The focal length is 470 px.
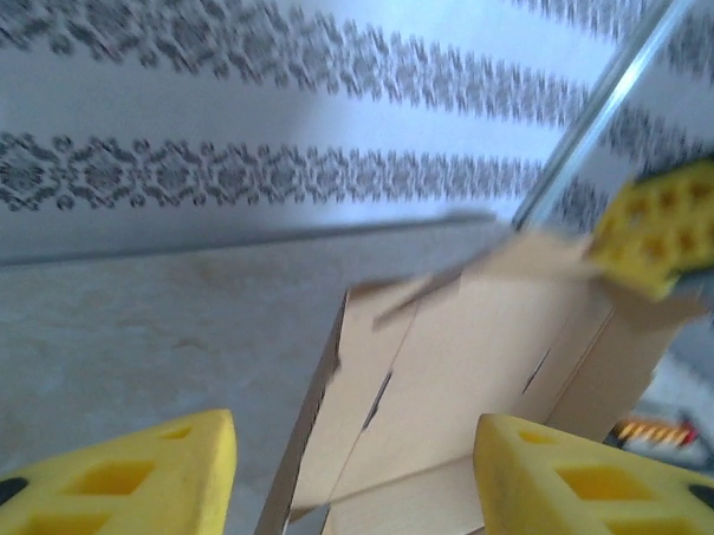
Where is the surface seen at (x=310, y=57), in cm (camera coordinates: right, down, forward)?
(-4.4, -20.0, 43.8)

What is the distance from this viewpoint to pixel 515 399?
0.333m

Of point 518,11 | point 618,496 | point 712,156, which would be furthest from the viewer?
point 518,11

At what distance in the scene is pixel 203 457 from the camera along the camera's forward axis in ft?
0.249

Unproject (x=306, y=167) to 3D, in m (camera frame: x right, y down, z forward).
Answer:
(-0.056, -0.113, 0.521)

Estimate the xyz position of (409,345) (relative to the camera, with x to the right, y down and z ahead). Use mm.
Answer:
(26, 38, 228)

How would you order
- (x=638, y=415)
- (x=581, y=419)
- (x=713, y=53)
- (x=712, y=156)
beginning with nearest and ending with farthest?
(x=712, y=156), (x=581, y=419), (x=638, y=415), (x=713, y=53)

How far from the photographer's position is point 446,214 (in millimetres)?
729

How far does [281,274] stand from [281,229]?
8.7 cm

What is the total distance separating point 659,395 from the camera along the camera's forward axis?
0.554 m

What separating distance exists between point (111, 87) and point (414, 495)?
1.228 feet

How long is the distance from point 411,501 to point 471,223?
0.523 metres

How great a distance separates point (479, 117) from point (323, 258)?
0.294 metres

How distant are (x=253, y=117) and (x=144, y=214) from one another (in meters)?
0.141

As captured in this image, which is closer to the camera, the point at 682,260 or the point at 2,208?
the point at 682,260

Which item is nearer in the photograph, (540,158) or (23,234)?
(23,234)

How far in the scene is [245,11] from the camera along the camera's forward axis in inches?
14.94

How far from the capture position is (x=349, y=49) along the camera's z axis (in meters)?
0.455

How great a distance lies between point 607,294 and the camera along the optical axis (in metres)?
0.314

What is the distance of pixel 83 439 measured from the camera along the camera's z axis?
0.294 meters

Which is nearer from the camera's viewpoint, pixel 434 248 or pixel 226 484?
pixel 226 484

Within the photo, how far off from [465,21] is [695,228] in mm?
412

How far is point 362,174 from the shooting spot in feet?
1.889
